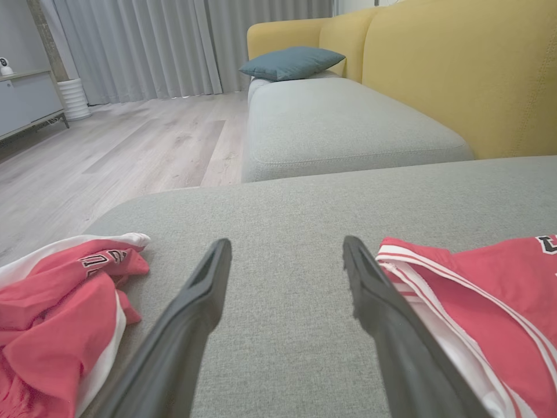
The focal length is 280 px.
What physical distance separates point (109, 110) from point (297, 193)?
141.81 inches

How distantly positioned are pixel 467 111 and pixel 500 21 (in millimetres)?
200

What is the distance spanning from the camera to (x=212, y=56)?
11.185 ft

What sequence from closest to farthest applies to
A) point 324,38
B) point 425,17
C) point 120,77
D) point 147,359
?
point 147,359 < point 425,17 < point 324,38 < point 120,77

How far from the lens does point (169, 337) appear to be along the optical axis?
0.07 meters

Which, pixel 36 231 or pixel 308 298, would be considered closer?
pixel 308 298

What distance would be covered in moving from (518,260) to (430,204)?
0.14 meters

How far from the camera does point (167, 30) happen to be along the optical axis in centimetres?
326.1

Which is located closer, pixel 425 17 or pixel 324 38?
pixel 425 17

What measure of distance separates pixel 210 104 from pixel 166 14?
3.783 ft

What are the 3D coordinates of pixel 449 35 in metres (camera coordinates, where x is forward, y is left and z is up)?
(0.790, -0.485, 0.491)

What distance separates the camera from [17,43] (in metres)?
2.50

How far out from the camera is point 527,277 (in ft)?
0.68

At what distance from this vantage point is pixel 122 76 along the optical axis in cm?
347.7

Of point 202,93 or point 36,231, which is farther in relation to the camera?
point 202,93

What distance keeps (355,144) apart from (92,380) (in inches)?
24.85

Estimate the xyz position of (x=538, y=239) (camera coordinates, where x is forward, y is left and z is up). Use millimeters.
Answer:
(234, -228, -26)

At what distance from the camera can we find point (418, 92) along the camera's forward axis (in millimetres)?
971

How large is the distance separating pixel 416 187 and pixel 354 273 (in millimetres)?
360

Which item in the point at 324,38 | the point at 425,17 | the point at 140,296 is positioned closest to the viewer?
the point at 140,296

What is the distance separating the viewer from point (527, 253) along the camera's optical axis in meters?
0.23

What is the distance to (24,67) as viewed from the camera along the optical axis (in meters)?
2.56

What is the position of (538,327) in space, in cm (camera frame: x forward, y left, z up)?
(17.6, -17.5, -7.9)
